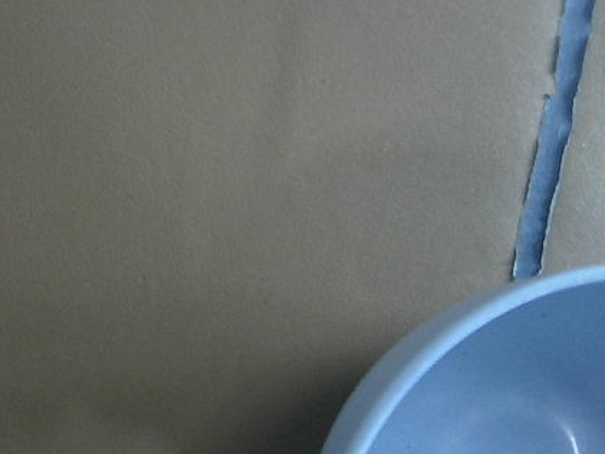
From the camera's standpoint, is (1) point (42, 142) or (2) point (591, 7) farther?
(2) point (591, 7)

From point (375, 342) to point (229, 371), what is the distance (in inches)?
1.68

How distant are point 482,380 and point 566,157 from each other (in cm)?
7.0

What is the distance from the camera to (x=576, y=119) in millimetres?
202

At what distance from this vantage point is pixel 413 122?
0.19 m

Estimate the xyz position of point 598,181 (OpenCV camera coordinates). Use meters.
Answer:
(0.087, -0.013, 0.203)

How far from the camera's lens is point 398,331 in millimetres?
196

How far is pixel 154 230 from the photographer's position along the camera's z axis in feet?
0.58

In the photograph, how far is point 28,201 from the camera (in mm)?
171

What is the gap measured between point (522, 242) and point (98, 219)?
0.12 m

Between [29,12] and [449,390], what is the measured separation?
0.487 feet

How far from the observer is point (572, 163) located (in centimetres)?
20.2

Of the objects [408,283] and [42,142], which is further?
[408,283]

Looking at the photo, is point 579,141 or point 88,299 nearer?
point 88,299

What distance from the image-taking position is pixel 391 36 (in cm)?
18.6

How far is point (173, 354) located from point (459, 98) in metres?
0.11

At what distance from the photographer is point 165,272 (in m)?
0.18

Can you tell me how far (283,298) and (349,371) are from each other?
0.03 m

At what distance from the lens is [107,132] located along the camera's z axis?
173mm

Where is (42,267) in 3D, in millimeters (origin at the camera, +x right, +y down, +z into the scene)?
(-68, 11, 172)

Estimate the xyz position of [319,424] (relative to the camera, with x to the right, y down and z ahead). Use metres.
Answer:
(0.005, 0.056, 0.191)
